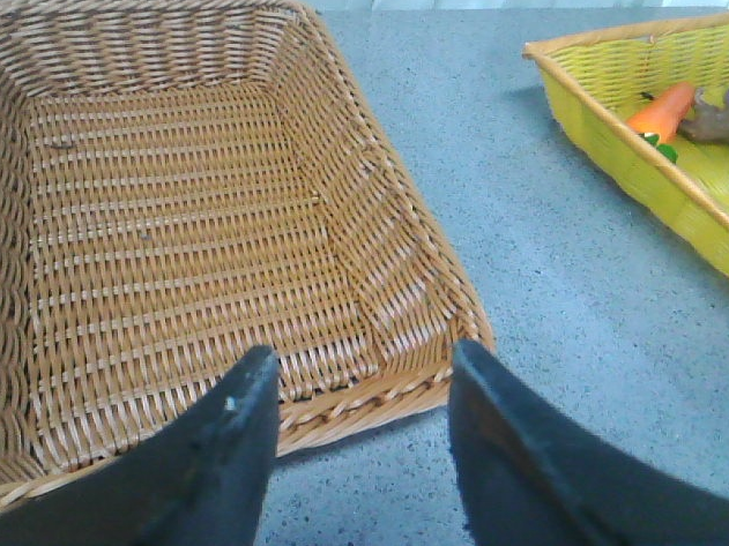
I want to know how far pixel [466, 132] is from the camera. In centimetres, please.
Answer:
48.1 centimetres.
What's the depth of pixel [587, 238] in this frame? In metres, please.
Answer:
0.423 metres.
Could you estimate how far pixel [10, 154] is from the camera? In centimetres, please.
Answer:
33.8 centimetres.
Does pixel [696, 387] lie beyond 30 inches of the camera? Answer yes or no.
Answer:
No.
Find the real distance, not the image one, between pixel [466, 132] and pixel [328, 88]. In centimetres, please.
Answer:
14.9 centimetres.
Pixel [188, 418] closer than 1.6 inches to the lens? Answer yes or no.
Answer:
No.
